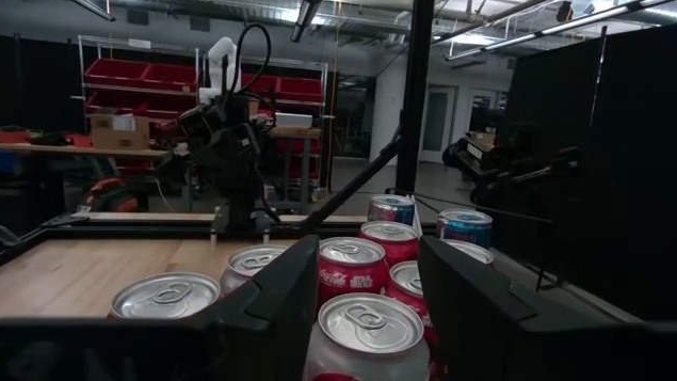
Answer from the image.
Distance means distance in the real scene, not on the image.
the point at (384, 276) to the point at (597, 128) dist	2.82 m
depth order the point at (71, 163) vs the point at (610, 144) - farther	the point at (71, 163)
farther object (the point at (384, 276) | the point at (303, 123))	the point at (303, 123)
far object the point at (597, 128) vs the point at (277, 203)	the point at (277, 203)
sensor-to-point at (307, 47) distance	5.11 m
